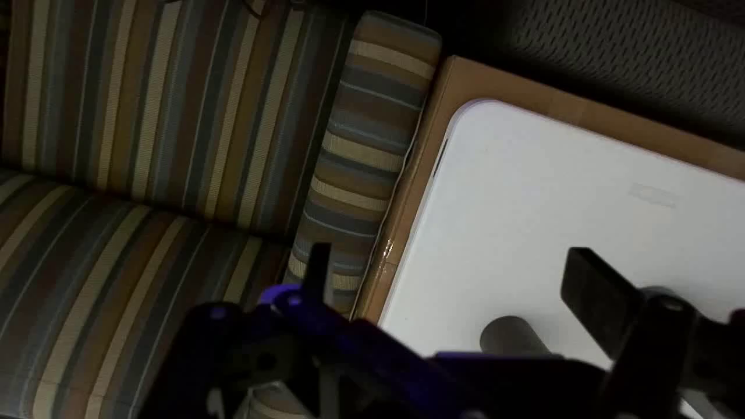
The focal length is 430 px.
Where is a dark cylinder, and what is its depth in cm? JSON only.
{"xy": [510, 339], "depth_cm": 60.1}
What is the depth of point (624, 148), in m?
0.58
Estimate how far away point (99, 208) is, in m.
0.79
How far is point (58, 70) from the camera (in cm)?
78.0
